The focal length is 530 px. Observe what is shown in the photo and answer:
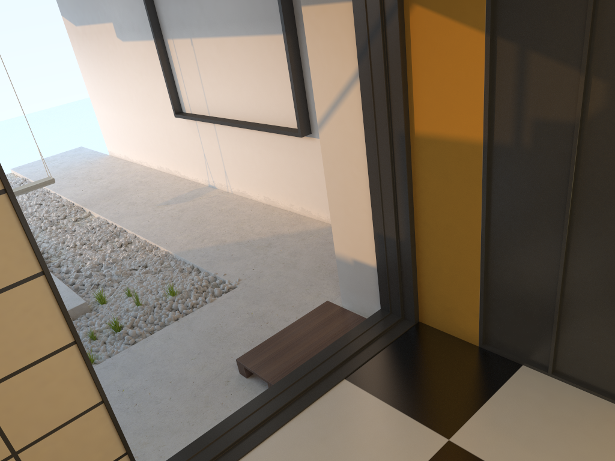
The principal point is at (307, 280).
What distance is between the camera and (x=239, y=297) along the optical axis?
363 cm

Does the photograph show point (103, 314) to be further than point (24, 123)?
No

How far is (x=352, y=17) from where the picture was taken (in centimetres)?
231

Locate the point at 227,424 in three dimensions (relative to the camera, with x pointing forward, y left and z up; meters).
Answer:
(2.41, 0.36, -0.66)

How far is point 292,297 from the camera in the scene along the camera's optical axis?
3530 mm

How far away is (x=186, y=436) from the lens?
2579 mm

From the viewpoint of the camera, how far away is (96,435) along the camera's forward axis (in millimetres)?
1858

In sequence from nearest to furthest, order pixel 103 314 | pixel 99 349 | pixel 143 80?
pixel 99 349
pixel 103 314
pixel 143 80

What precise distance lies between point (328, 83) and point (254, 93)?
195 cm

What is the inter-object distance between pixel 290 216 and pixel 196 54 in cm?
169

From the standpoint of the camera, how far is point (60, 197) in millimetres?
6254

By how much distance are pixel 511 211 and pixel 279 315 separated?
1645 millimetres

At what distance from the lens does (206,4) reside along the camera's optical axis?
14.2 ft

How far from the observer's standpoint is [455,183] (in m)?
2.30

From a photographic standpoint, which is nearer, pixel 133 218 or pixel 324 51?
pixel 324 51

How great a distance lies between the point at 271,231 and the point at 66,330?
9.52 ft

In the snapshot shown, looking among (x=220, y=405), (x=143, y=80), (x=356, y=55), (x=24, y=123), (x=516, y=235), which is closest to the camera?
(x=516, y=235)

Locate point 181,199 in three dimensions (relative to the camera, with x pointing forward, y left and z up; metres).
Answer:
(5.48, 1.30, 0.84)

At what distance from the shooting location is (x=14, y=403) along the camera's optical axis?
163 cm

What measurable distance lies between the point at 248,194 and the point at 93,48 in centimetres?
299

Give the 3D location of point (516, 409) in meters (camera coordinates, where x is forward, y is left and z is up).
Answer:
(2.25, -0.88, -0.55)

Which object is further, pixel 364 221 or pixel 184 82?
pixel 184 82

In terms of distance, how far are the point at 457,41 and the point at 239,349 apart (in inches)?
77.7
